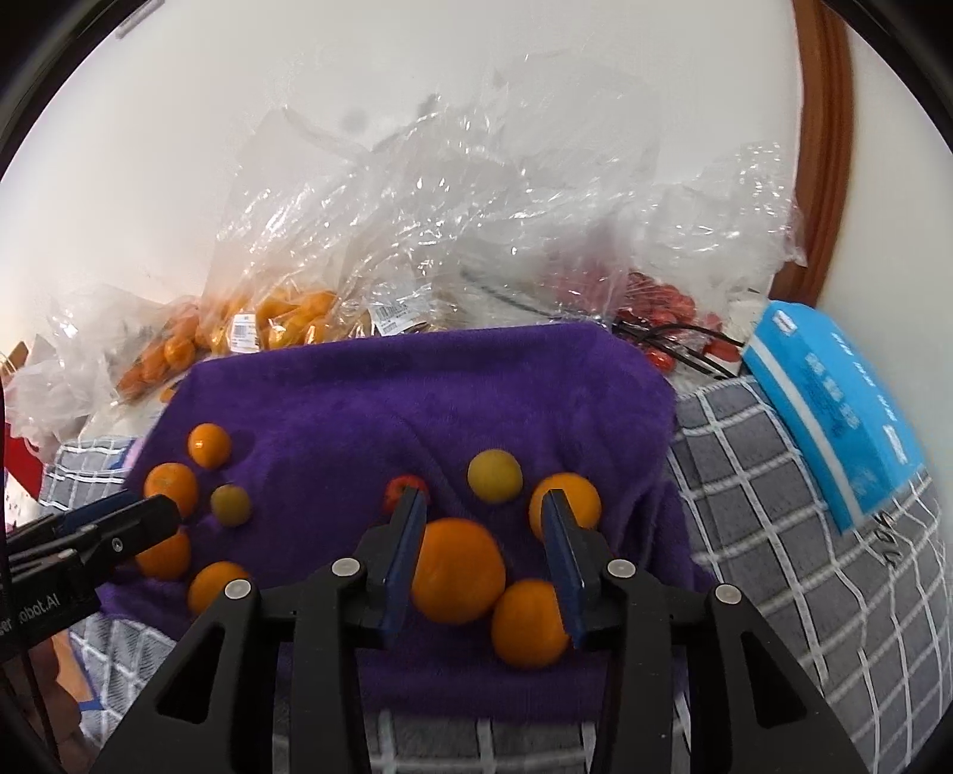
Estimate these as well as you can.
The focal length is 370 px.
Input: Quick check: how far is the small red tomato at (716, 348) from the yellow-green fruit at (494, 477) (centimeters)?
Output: 20.9 cm.
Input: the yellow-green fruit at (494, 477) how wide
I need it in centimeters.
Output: 2.6 cm.
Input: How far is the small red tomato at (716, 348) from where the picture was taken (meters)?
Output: 0.247 m.
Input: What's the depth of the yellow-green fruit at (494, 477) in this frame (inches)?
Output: 6.8 in.
